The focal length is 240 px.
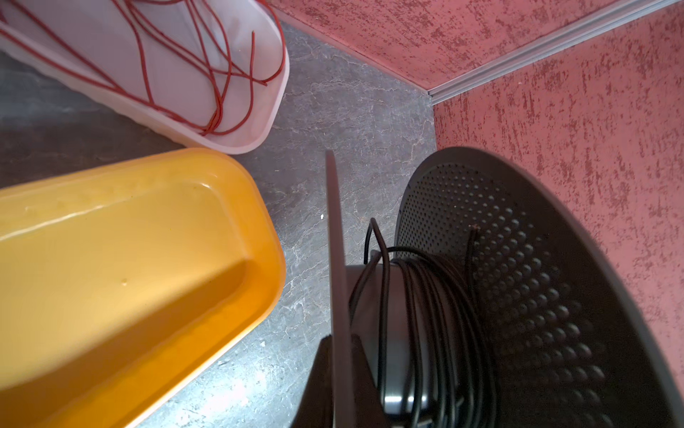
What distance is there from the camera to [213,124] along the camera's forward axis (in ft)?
0.889

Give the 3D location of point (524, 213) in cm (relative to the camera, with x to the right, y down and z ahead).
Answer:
(6.4, 0.0, 8.3)

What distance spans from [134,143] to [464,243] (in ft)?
0.958

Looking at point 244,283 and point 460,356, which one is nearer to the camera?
point 460,356

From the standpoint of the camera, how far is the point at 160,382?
194mm

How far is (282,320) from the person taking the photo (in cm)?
32.5

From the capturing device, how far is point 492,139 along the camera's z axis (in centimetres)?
64.8

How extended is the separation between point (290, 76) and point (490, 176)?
1.136 feet

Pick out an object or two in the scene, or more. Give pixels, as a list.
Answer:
- thin black cables [418,296]
- white tray [241,141]
- spool [335,241]

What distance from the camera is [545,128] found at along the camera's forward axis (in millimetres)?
569

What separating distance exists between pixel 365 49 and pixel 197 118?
37.8 cm

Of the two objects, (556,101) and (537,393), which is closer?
(537,393)

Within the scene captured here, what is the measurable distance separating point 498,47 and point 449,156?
0.623 m

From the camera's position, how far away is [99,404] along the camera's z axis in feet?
0.619

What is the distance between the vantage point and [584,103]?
520mm

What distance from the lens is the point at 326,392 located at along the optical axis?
66 mm

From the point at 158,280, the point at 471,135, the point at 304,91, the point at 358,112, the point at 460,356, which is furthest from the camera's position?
the point at 471,135

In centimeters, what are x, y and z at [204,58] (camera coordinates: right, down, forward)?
(-15.4, -16.5, 27.5)
